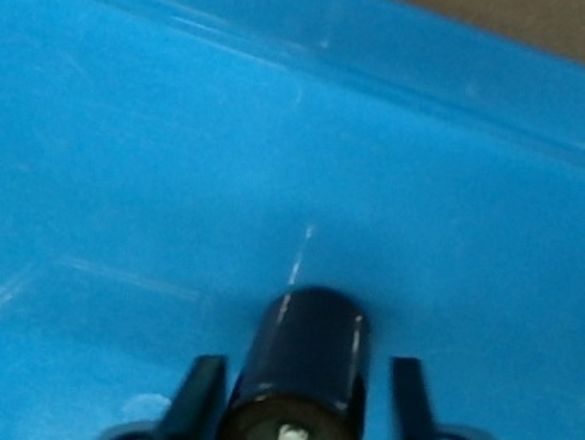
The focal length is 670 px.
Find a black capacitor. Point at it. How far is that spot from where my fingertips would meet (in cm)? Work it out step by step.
Where the fingertips would meet: pixel (305, 419), depth ≈ 16.4 cm
Black capacitor: pixel (295, 398), depth ≈ 12.9 cm
Ahead = object depth − fingertip depth = 12.9 − 16.4 = -3.5 cm
Right of the fingertips ≈ 0.0 cm
Down from the fingertips ≈ -1.8 cm
Straight-line distance = √(ahead² + right² + down²) = √((-3.5)² + 0.0² + (-1.8)²) = 3.9 cm
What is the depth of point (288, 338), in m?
0.146
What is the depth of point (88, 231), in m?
0.166
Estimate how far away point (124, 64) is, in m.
0.150
